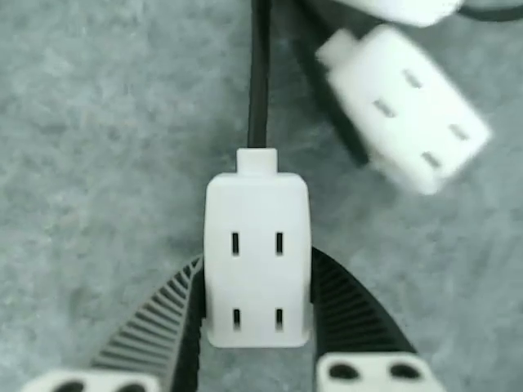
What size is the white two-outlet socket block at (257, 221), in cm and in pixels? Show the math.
Physical span ≈ 5.6 cm
Opposite edges: (257, 149), (257, 346)
Span in pixels = 346 - 149 = 197 px
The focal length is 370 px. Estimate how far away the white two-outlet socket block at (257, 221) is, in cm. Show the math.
Distance = focal length · physical span / span in pixels = 370 · 5.6 / 197 = 10.5 cm
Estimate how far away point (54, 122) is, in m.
0.118
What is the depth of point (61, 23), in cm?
11.3
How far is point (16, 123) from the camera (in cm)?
11.7
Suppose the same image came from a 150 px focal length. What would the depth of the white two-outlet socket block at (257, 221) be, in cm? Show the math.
Distance = focal length · physical span / span in pixels = 150 · 5.6 / 197 = 4.3 cm
